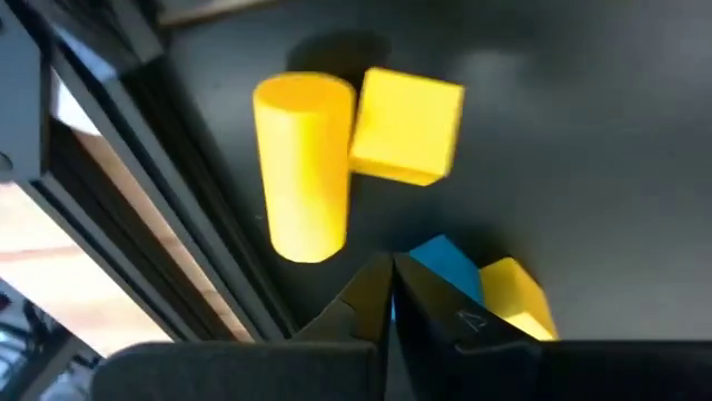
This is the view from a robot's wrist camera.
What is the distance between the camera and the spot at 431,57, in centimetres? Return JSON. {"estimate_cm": 10.8}
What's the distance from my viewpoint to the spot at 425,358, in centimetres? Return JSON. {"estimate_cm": 7.1}
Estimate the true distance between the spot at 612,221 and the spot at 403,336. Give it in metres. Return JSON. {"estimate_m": 0.102}
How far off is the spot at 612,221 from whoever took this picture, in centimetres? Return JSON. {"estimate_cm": 13.6}
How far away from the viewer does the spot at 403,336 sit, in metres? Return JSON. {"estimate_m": 0.088}
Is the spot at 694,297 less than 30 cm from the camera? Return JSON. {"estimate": true}
